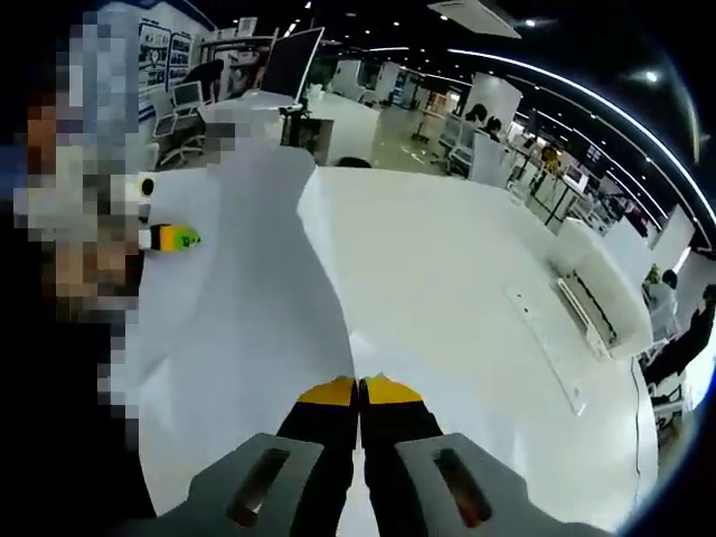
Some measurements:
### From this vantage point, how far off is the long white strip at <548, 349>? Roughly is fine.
29 centimetres, roughly.

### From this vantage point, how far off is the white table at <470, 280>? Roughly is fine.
37 centimetres, roughly.

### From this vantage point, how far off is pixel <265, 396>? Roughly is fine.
19 centimetres, roughly.

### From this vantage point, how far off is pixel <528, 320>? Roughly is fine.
33 centimetres, roughly.

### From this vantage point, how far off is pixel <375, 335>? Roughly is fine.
27 centimetres, roughly.

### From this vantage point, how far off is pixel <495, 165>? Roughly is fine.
135 centimetres, roughly.

